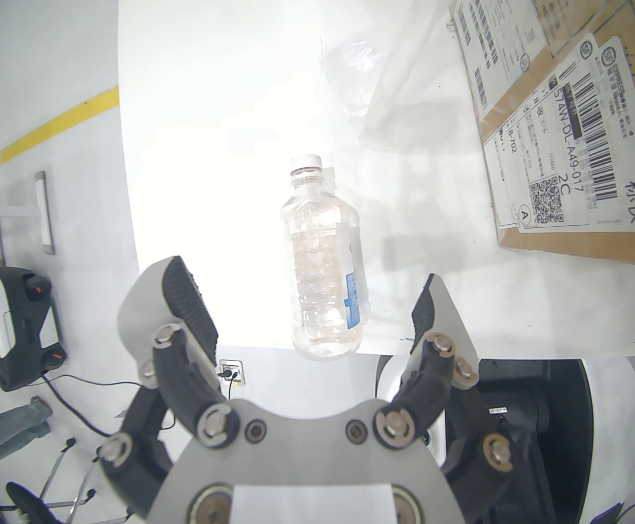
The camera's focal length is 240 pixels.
Prompt: How far does the surface at (192, 415) sit from the surface at (398, 230), in cm? Roughly is fine.
Response: 22 centimeters.

Prompt: How far does the surface at (330, 151) sit from the surface at (377, 205), in cm? Roughly is fine.
Response: 7 centimeters.

Prompt: How far does the surface at (58, 156) sit from the surface at (215, 241), in cm? Roughly is fine.
Response: 170 centimeters.

Prompt: Range to the surface at (215, 241), in cm? Roughly is fine.
Response: 29 centimeters.

Prompt: Estimate the distance from the camera to the surface at (58, 156). Answer in cm. Roughly is fine.
Response: 122 centimeters.

